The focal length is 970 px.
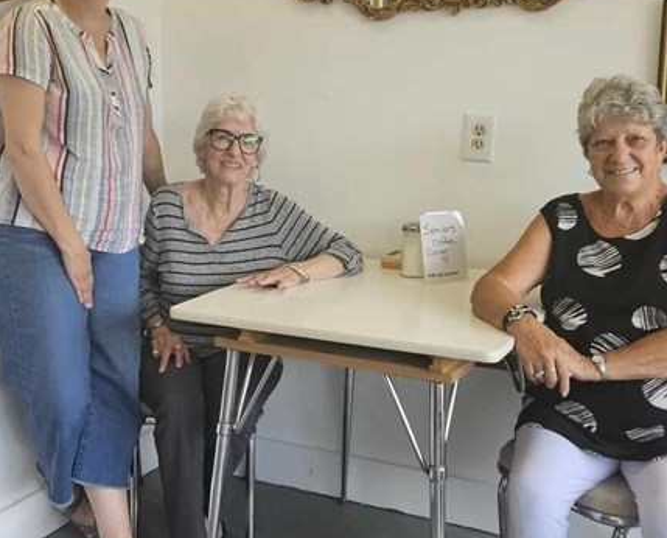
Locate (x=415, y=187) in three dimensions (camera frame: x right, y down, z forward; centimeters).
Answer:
(21, -21, 254)

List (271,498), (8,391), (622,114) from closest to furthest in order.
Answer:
(622,114) → (8,391) → (271,498)

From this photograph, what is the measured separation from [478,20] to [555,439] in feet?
3.50

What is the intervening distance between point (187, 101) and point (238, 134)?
65 cm

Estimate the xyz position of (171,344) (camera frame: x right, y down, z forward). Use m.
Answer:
(-0.38, 0.18, 2.23)

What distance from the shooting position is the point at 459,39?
2.44 m

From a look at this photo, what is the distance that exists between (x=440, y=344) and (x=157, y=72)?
1.48 metres

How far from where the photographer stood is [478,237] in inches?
97.8

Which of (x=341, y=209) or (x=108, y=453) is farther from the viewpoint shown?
(x=341, y=209)

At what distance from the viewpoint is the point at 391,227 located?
2.59 metres

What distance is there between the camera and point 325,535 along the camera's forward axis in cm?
255

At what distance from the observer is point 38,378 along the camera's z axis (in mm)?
2114

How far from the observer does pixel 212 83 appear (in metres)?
2.76

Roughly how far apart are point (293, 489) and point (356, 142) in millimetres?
1034

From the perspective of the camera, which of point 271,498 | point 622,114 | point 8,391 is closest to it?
point 622,114

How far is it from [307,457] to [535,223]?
1.11 m

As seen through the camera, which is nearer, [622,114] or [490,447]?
[622,114]

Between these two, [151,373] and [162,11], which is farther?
[162,11]

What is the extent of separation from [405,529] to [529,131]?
1.09 metres

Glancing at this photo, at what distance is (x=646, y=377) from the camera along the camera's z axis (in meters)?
1.85

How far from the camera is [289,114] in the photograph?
2.67m

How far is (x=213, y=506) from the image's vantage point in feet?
6.93

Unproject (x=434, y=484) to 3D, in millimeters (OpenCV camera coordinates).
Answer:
(193, 412, 1850)
